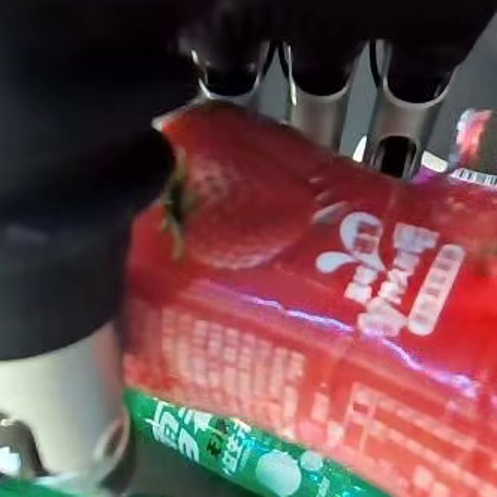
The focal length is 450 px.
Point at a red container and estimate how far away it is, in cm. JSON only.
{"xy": [475, 345], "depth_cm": 7.5}
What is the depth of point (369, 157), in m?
0.141
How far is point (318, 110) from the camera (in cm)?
12.9
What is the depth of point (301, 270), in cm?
8.1
